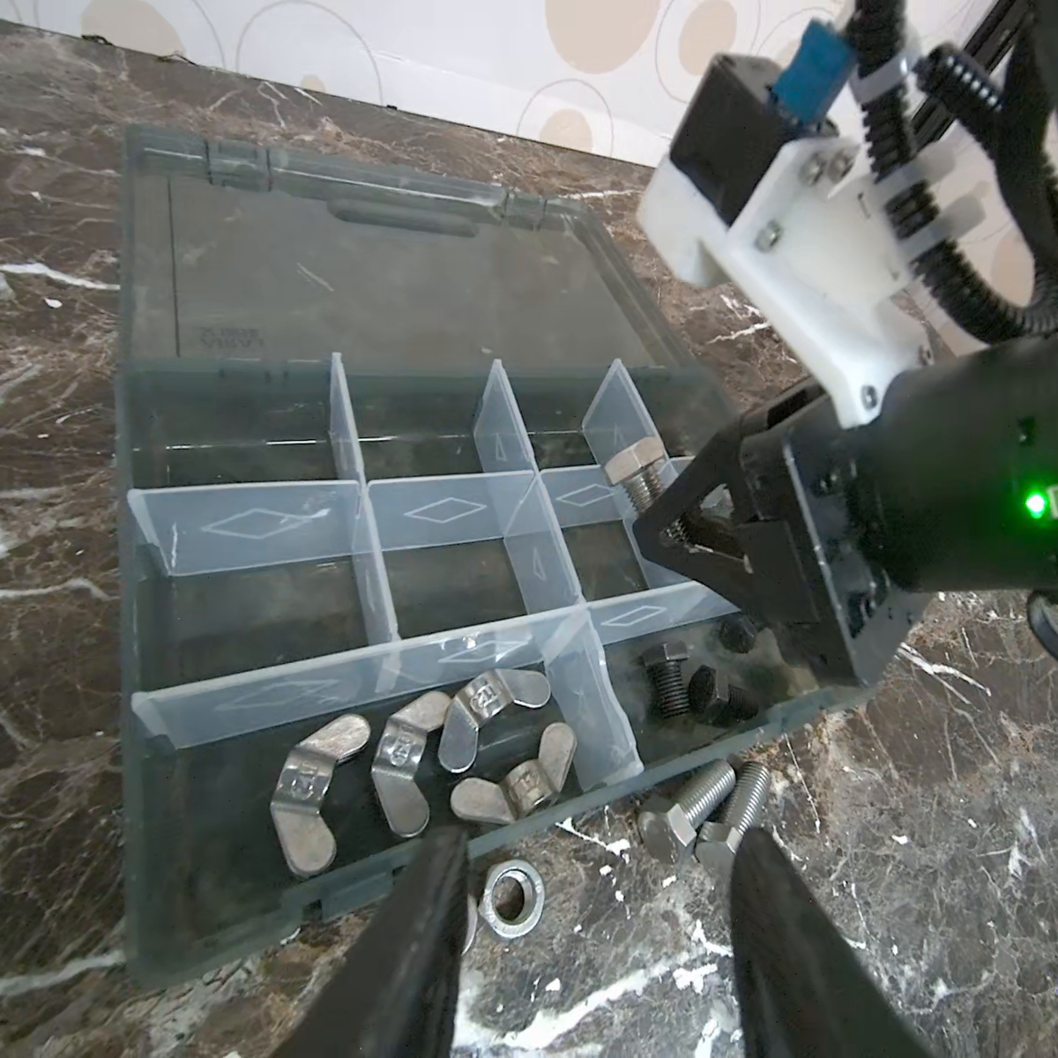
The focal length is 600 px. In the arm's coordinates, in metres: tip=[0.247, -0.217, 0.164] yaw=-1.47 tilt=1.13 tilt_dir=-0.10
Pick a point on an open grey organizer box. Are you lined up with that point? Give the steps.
Open grey organizer box: at (130, 548)
Going straight down, the gripper lands at: (420, 937)
Gap right in the image ≈ -0.118 m
Gap up in the image ≈ 0.095 m
Image right, in the arm's axes = (cos(yaw), sin(yaw)) = (cos(-1.47), sin(-1.47)) = (0.101, -0.995)
Image up, in the arm's axes = (-sin(yaw), cos(yaw)) = (0.995, 0.101)
Move = gap right × image right + gap up × image up = -0.118 × (0.101, -0.995) + 0.095 × (0.995, 0.101) = (0.083, 0.127) m
Goal = tip + move = (0.247, -0.217) + (0.083, 0.127) = (0.330, -0.090) m
Length of the move = √(0.083² + 0.127²) = 0.152 m
Lined up (within 0.02 m)? 0.152 ≥ 0.02, so no
